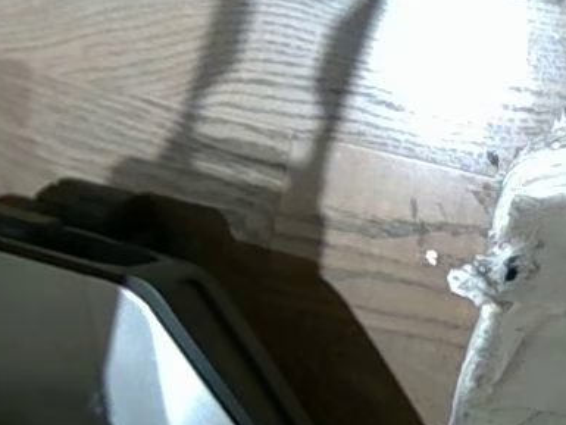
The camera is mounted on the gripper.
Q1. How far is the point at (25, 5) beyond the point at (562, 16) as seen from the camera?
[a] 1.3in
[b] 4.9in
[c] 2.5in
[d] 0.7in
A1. [b]

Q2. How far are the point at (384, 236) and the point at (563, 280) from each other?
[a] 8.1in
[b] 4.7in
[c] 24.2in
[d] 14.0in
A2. [c]

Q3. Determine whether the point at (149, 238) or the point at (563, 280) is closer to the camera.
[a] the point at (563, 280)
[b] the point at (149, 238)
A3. [a]

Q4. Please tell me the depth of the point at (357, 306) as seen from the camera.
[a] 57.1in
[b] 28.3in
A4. [b]

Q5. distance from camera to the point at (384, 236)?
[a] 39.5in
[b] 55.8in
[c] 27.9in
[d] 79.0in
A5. [c]

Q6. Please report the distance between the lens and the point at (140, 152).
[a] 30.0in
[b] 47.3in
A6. [a]

